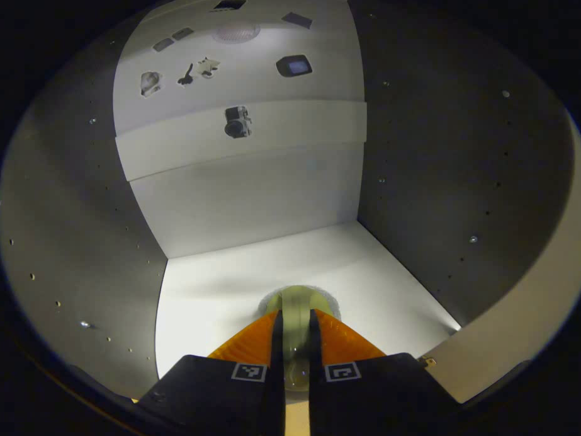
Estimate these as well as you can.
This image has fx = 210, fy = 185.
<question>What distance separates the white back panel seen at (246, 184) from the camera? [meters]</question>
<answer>0.274 m</answer>
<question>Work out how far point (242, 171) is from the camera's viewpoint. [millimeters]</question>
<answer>262 mm</answer>
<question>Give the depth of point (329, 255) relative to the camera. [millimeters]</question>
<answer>296 mm</answer>
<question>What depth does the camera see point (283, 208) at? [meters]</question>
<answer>0.315 m</answer>
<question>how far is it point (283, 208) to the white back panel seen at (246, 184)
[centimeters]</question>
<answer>7.5 cm</answer>
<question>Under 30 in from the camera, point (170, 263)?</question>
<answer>Yes</answer>
